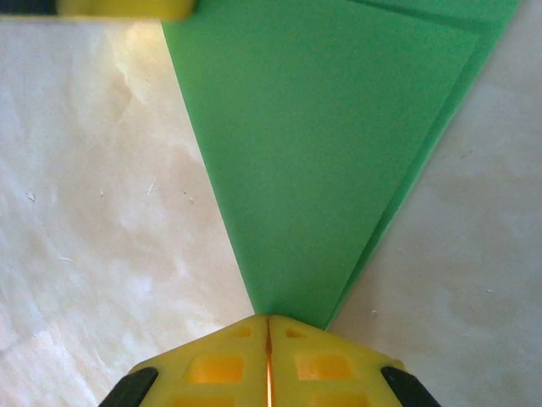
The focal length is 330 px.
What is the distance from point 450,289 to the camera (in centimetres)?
7.0

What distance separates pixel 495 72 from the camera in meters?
0.060

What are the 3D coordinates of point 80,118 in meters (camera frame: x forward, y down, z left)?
(0.118, -0.032, 0.069)

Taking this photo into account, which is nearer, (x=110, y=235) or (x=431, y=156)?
(x=431, y=156)

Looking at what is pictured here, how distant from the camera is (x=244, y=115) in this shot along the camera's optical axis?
0.086m

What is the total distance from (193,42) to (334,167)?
5.2 centimetres

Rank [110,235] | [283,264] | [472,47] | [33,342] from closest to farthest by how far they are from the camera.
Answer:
[472,47] < [283,264] < [110,235] < [33,342]

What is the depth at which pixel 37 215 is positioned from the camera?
0.143 m

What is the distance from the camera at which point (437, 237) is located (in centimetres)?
7.0

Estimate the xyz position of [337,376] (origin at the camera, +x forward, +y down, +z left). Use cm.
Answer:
(7.0, 3.6, -1.4)

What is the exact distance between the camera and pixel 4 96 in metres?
0.139

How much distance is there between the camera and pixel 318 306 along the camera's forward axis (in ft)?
0.281

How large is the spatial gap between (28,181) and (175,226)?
0.280ft

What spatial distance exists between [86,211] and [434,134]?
0.119m

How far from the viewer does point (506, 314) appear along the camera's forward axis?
0.216ft

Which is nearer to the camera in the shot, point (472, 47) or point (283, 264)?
point (472, 47)

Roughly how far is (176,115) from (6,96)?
0.314ft

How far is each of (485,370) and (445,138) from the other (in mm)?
49

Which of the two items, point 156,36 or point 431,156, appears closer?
point 431,156

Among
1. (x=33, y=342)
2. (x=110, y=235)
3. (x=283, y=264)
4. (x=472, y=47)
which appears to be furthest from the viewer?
(x=33, y=342)

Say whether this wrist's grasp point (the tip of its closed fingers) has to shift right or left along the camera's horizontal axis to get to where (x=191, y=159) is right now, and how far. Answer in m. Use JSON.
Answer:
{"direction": "left", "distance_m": 0.024}

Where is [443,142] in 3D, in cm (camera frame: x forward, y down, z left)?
(6.6, -1.3, -3.4)

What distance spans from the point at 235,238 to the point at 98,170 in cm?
6.1

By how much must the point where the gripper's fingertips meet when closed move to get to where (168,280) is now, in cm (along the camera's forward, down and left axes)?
(1.7, -1.1, 3.5)

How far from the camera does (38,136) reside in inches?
5.23

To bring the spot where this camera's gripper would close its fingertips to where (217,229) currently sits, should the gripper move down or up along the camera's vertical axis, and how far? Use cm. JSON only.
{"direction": "up", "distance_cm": 2.9}

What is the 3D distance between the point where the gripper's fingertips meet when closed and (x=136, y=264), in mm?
55
